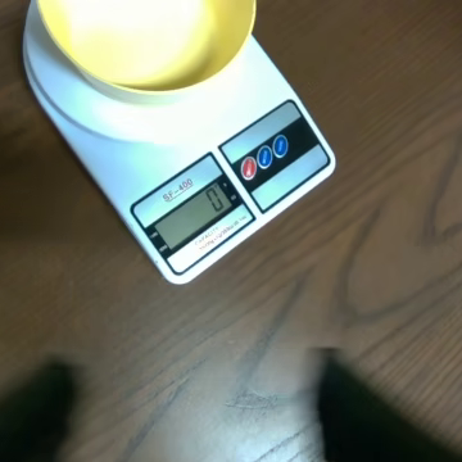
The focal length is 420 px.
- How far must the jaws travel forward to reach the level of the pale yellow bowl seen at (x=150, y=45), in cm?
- Roughly 22.1 centimetres ahead of the tips.
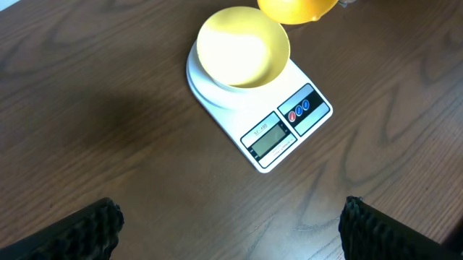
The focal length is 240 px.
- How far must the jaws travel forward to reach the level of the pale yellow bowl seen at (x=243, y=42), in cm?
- Roughly 29.5 centimetres ahead of the tips.
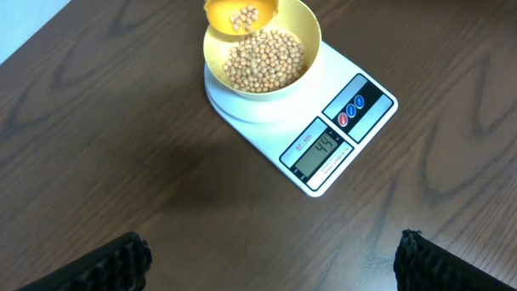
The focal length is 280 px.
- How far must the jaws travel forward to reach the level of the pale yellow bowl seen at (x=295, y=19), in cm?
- Roughly 26.6 centimetres ahead of the tips.
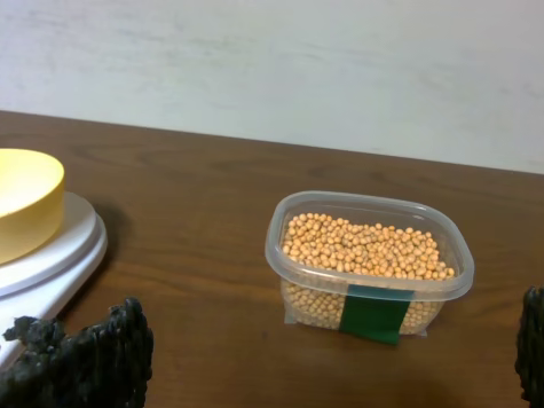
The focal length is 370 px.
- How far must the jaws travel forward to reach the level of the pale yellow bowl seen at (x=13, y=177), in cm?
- Roughly 22.3 centimetres ahead of the tips.
